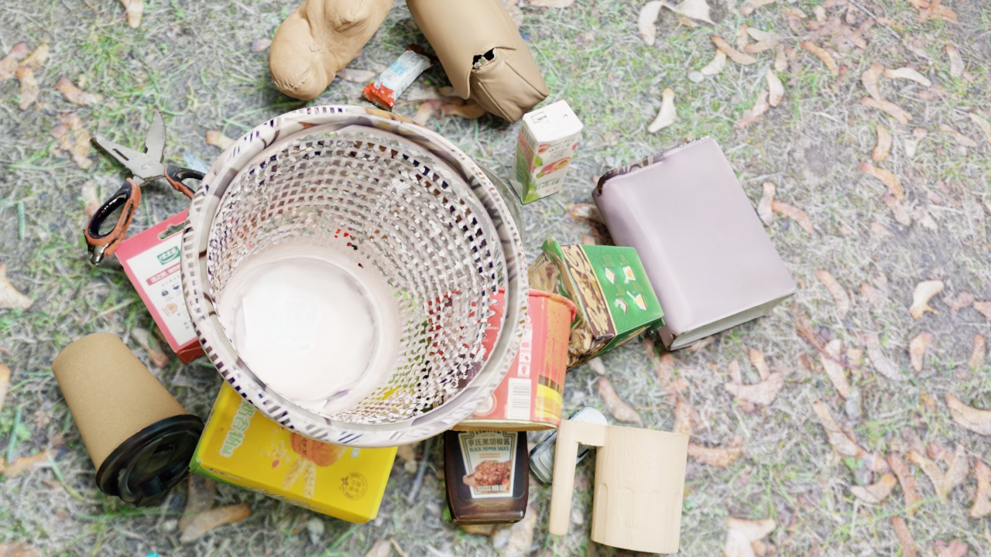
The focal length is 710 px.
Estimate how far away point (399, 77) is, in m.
0.83
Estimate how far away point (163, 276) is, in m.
0.68
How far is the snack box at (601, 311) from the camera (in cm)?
72.1
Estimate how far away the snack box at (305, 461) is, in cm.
64.0
